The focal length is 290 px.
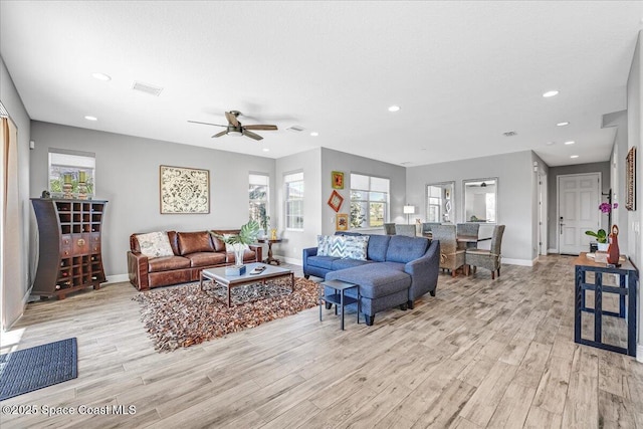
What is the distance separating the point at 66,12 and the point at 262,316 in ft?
10.5

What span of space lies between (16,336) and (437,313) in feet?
15.0

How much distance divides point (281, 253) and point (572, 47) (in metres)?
6.41

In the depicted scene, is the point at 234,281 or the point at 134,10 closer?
the point at 134,10

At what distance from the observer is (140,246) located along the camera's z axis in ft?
16.7

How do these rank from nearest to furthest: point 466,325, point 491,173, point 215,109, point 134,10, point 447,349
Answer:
point 134,10
point 447,349
point 466,325
point 215,109
point 491,173

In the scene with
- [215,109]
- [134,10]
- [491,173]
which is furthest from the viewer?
[491,173]

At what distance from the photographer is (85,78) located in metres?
3.13

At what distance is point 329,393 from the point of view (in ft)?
6.51

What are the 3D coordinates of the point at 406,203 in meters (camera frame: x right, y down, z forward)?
(2.67, -0.35, 8.99)

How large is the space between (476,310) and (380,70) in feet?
10.2

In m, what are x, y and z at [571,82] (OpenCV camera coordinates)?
(2.81, -1.48, 3.22)

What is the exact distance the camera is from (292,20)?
7.17 feet

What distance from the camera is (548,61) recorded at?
276cm

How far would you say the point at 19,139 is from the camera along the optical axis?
368cm

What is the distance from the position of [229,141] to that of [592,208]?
9.93 metres

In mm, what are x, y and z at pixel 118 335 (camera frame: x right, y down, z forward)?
(-2105, 1248, 2961)

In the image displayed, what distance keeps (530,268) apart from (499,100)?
442 centimetres

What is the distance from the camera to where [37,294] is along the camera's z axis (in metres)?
4.00

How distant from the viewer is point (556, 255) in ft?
27.1

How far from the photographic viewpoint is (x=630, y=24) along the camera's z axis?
224 centimetres

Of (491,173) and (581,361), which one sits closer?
(581,361)

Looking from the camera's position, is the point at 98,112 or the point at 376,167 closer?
the point at 98,112
